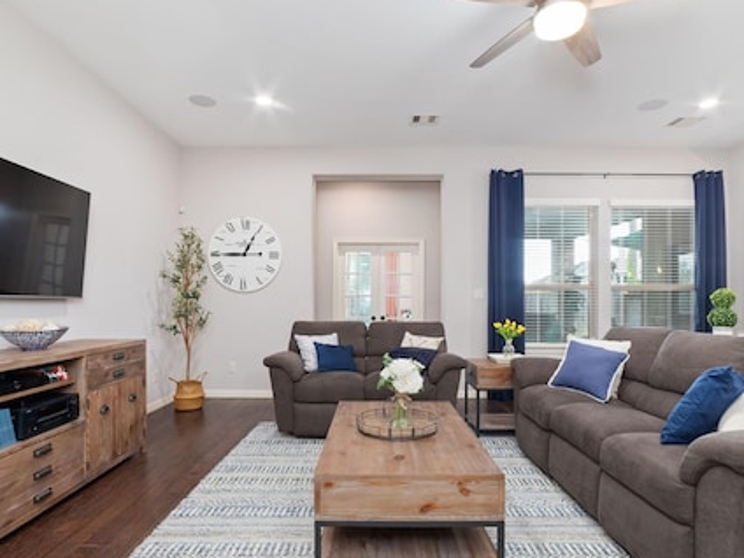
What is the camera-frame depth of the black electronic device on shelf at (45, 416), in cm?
238.5
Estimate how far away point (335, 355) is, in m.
4.12
